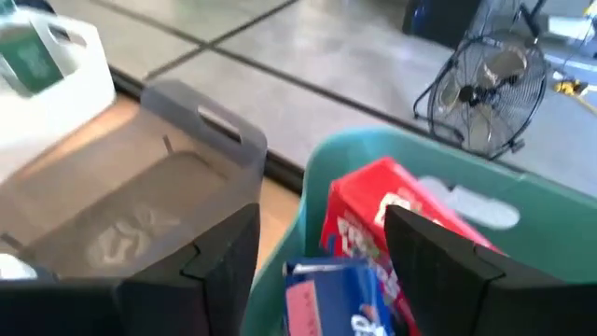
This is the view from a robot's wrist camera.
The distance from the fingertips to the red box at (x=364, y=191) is 4 cm.
